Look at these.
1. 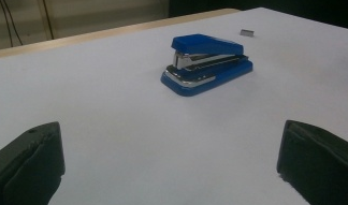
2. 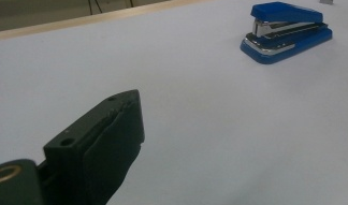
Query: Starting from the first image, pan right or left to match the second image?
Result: Left.
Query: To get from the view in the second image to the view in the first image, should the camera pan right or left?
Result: Right.
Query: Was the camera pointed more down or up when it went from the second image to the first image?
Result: Up.
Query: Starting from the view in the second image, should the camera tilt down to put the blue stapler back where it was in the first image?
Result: No.
